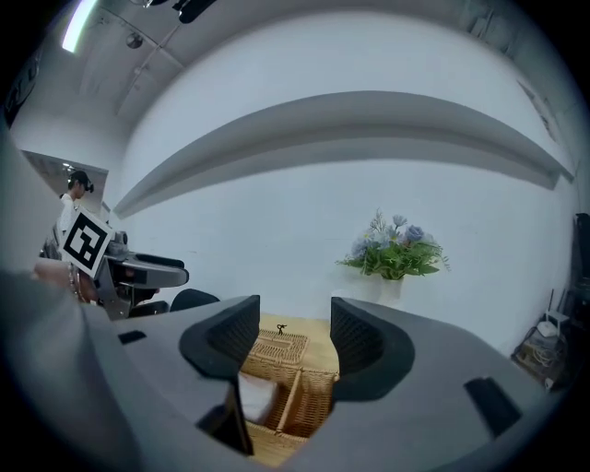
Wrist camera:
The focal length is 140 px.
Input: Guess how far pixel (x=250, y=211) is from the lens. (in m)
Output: 0.548
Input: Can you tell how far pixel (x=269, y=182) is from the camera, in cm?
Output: 52.6
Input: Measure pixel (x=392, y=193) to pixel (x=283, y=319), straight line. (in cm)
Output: 59.4
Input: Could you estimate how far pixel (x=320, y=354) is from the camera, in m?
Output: 0.300
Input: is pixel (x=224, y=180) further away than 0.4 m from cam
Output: Yep.
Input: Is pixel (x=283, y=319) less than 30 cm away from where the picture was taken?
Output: Nope.
